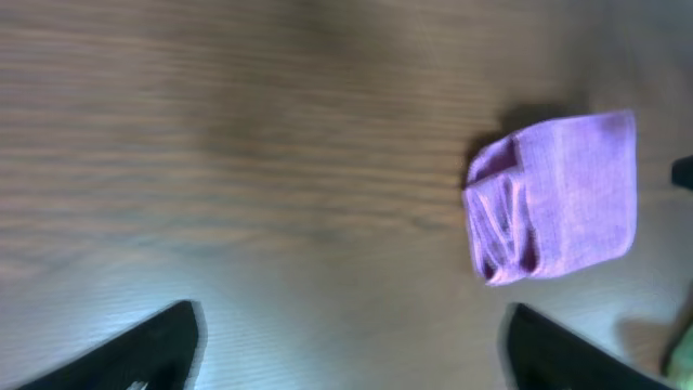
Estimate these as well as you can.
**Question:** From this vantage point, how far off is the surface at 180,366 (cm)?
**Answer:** around 8.5 cm

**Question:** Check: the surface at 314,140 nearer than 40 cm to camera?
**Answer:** yes

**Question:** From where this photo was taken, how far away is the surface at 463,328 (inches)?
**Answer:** around 11.8 in

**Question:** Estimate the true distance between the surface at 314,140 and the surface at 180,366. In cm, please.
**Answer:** around 19.5 cm

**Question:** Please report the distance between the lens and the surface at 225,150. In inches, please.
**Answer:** around 9.5 in

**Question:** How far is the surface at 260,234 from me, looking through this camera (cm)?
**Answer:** around 24.8 cm

